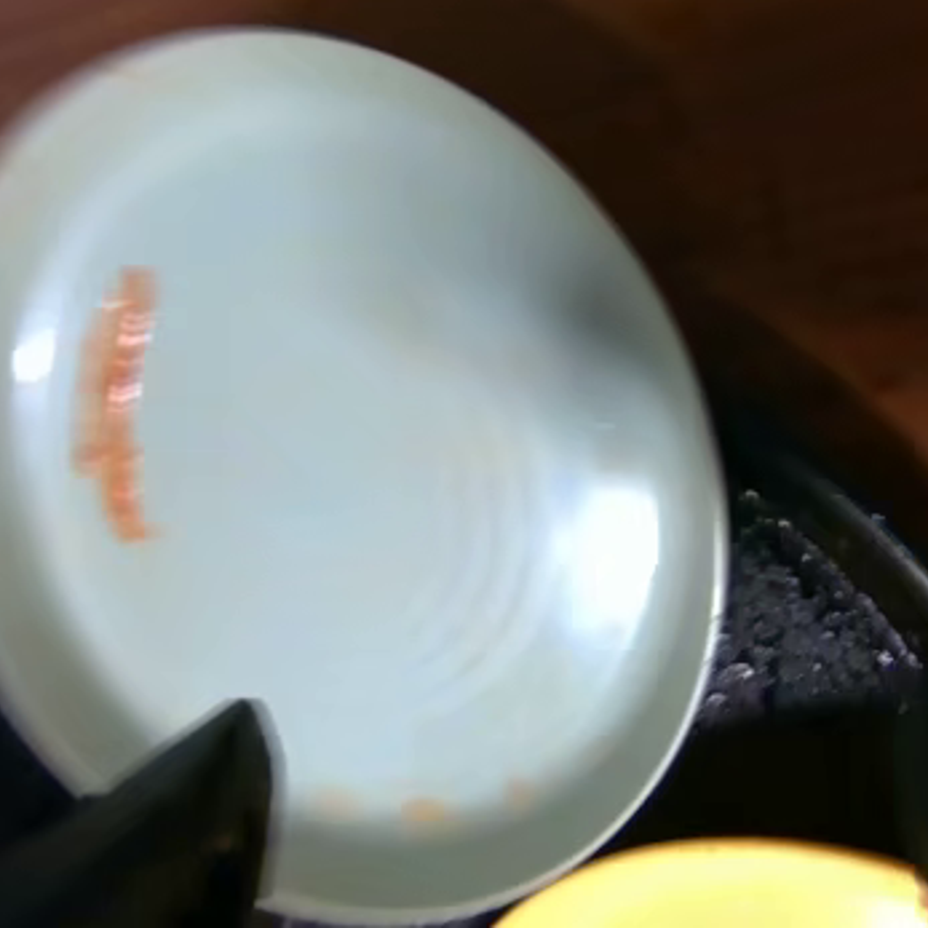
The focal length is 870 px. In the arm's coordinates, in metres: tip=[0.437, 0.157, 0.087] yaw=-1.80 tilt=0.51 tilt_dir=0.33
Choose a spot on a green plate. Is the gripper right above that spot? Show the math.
Green plate: at (319, 461)
Where the gripper would land: (674, 631)
Offset right in the image ≈ -0.079 m
Offset up in the image ≈ 0.031 m
Image right, in the arm's axes = (cos(yaw), sin(yaw)) = (cos(-1.80), sin(-1.80)) = (-0.227, -0.974)
Image up, in the arm's axes = (-sin(yaw), cos(yaw)) = (0.974, -0.227)
Move = offset right × image right + offset up × image up = -0.079 × (-0.227, -0.974) + 0.031 × (0.974, -0.227) = (0.048, 0.070) m
New position = tip + move = (0.437, 0.157) + (0.048, 0.070) = (0.485, 0.227) m
Length of the move = √(0.048² + 0.070²) = 0.085 m
Lined up (within 0.02 m)? 0.085 ≥ 0.02, so no
